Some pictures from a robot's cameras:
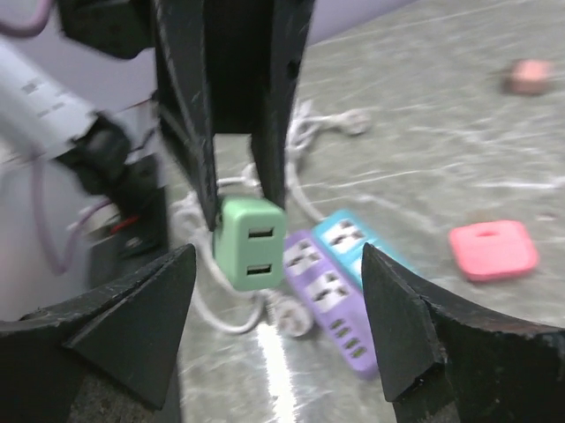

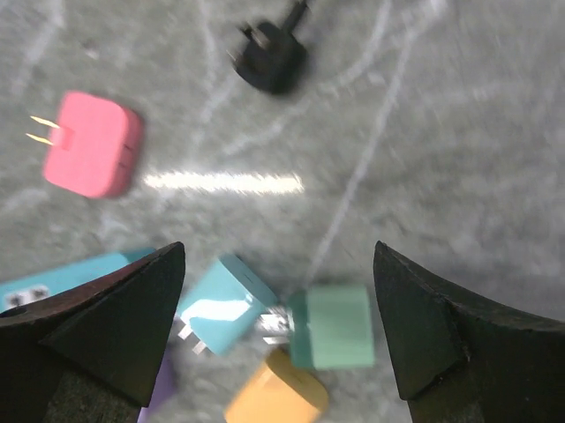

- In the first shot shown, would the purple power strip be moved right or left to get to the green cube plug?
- Left
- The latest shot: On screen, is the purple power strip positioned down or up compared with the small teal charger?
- Down
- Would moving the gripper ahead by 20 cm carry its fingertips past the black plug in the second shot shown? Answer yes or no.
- Yes
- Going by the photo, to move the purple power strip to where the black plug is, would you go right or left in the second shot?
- Right
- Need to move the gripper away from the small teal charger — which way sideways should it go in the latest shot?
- Right
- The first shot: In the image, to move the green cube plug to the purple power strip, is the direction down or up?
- Down
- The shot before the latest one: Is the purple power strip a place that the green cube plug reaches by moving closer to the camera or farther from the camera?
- Farther
